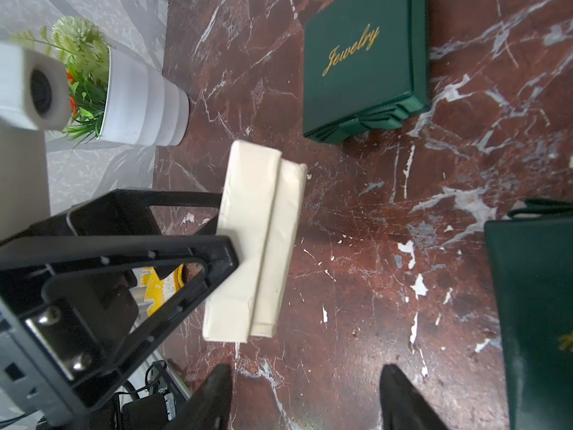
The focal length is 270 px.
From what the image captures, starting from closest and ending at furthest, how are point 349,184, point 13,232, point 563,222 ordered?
point 563,222, point 13,232, point 349,184

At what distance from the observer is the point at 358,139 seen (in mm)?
207

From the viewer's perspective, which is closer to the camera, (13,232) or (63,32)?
(13,232)

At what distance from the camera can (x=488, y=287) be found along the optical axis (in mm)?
136

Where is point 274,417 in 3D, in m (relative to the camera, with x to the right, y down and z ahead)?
(-0.011, 0.182, 0.256)

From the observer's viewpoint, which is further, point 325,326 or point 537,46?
point 325,326

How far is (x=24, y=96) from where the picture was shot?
4.85 inches

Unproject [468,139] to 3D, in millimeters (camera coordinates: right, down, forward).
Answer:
(106, -40, 150)

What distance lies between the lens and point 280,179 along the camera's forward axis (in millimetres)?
126

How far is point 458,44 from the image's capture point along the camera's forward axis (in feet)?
0.518

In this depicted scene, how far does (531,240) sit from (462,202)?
2.13 inches

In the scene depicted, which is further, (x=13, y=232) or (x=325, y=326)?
(x=325, y=326)

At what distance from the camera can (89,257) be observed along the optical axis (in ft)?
0.334

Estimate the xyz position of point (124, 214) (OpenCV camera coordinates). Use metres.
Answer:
(-0.112, 0.000, 0.194)

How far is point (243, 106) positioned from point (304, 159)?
13.8 cm

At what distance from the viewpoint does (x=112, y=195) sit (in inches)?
7.43

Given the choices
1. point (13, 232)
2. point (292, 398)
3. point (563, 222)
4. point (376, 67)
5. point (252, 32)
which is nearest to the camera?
point (563, 222)

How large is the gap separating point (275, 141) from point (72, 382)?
23.6 cm

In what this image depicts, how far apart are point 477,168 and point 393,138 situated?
0.058 m

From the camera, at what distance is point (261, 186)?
0.123 metres

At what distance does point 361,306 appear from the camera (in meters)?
0.194

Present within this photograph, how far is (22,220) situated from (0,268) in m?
0.055

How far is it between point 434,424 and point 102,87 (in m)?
0.509
